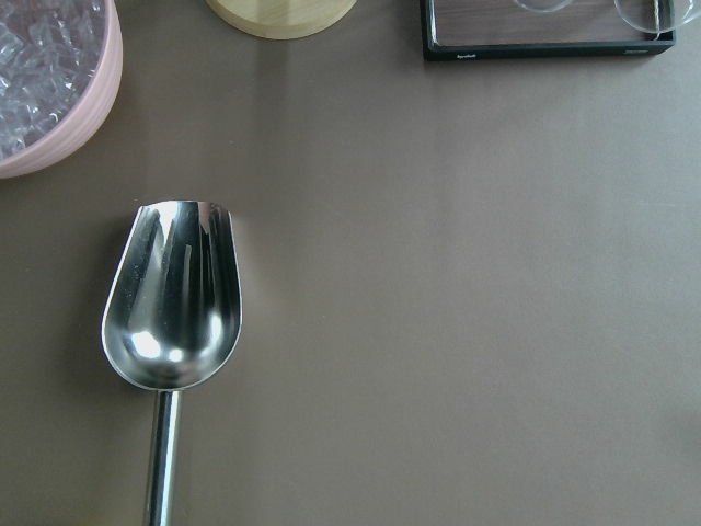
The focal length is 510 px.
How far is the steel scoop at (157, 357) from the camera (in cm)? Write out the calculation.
Real span ≈ 8.2 cm
Edge pixels: (100, 339), (212, 375)
Span in the image = √((212 - 100)² + (375 - 339)²) = 118 px
Depth = focal length · real span / span in the image = 510 · 8.2 / 118 = 35.4 cm
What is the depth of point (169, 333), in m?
0.378
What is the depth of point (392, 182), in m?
0.420
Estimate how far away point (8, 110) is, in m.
0.347
